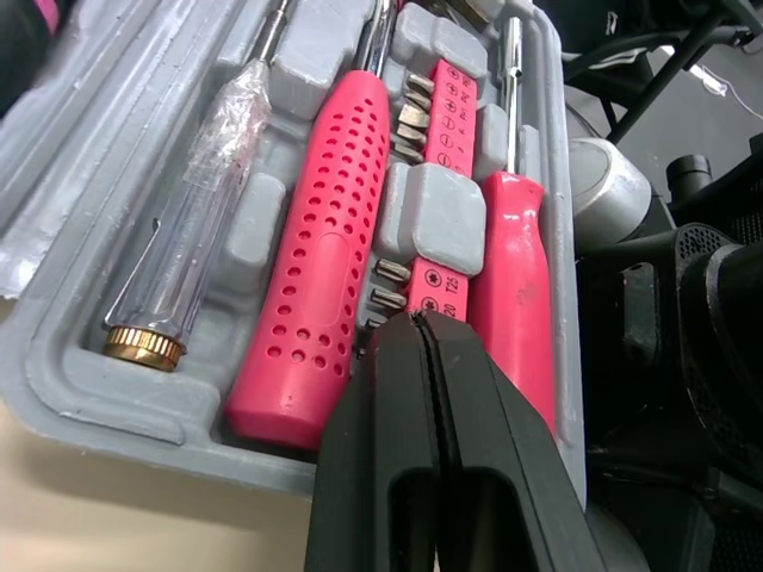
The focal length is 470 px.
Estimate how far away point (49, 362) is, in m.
0.076
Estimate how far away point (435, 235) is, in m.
0.115
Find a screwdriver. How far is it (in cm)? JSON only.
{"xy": [295, 370], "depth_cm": 8.9}
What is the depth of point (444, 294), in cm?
11.3
